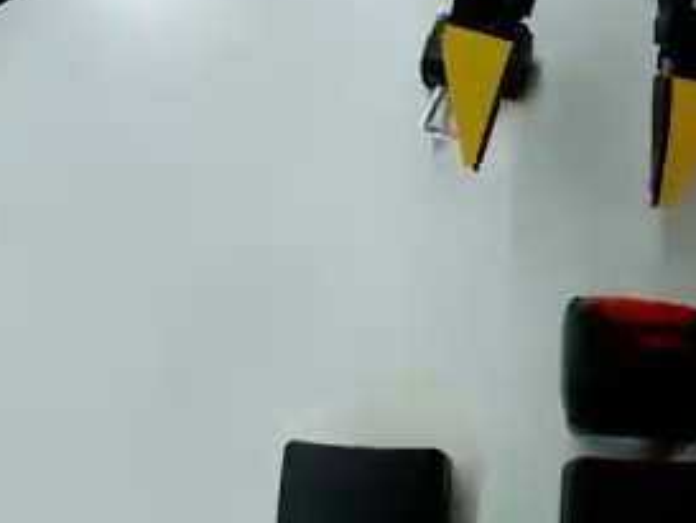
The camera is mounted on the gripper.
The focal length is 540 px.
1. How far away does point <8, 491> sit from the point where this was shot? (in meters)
It's about 0.206 meters away.
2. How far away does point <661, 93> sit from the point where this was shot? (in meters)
It's about 0.141 meters away.
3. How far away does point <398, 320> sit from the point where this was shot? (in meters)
It's about 0.202 meters away.
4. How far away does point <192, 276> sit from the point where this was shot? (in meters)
It's about 0.237 meters away.
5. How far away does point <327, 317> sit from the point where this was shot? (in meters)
It's about 0.210 meters away.
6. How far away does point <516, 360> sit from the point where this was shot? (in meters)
It's about 0.183 meters away.
